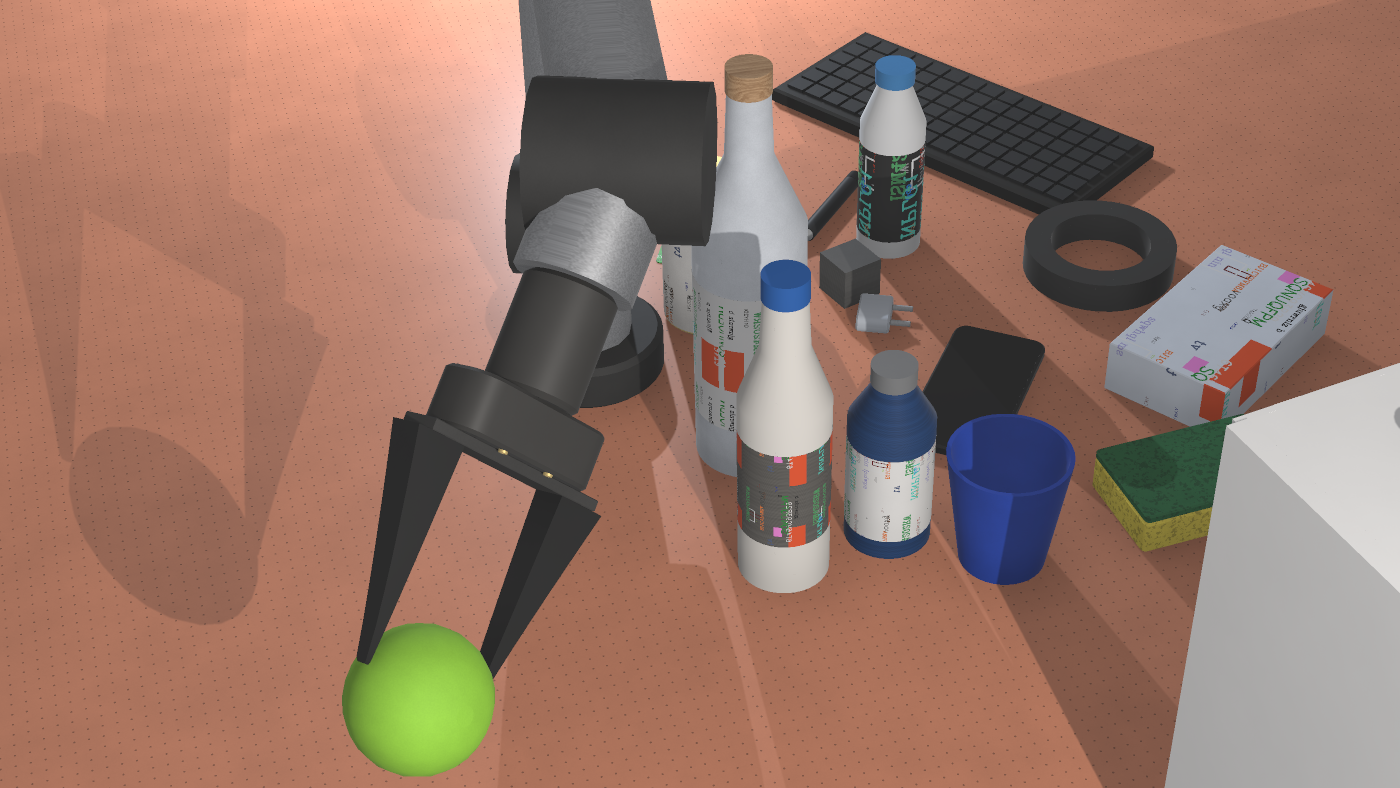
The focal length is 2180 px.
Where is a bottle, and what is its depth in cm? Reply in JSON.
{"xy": [890, 461], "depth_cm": 138.1}
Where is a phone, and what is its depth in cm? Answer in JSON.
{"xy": [980, 378], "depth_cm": 156.8}
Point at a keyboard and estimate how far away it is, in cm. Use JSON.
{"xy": [975, 127], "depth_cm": 181.8}
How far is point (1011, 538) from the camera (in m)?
1.378
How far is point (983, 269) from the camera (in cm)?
168.7
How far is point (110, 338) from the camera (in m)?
1.638
